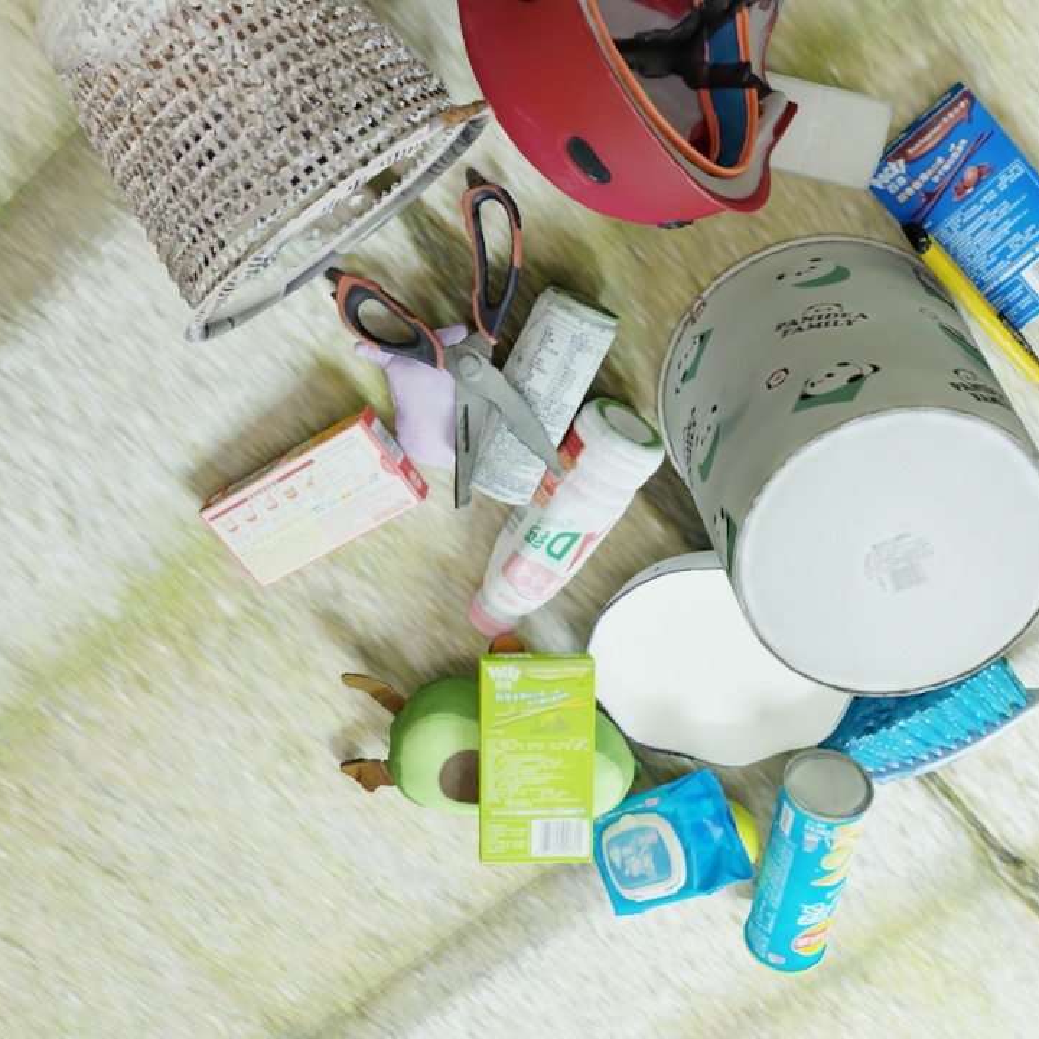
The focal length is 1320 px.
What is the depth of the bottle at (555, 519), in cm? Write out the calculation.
Edges: (635, 411), (485, 635)
Real size ≈ 19.6 cm
Size in the image = sqrt((635 - 485)^2 + (635 - 411)^2) = 270 px
Distance = focal length * real size / size in the image = 1320 * 19.6 / 270 = 95.8 cm
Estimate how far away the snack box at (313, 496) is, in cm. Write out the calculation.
Edges: (226, 547), (402, 450)
Real size ≈ 14.6 cm
Size in the image = sqrt((402 - 226)^2 + (547 - 450)^2) = 201 px
Distance = focal length * real size / size in the image = 1320 * 14.6 / 201 = 95.9 cm
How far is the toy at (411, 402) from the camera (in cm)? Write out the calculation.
Edges: (445, 327), (444, 470)
Real size ≈ 10.0 cm
Size in the image = sqrt((445 - 444)^2 + (470 - 327)^2) = 143 px
Distance = focal length * real size / size in the image = 1320 * 10.0 / 143 = 92.3 cm
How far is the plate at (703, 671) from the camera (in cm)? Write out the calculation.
Edges: (643, 570), (811, 746)
Real size ≈ 18.4 cm
Size in the image = sqrt((811 - 643)^2 + (746 - 570)^2) = 243 px
Distance = focal length * real size / size in the image = 1320 * 18.4 / 243 = 100.0 cm
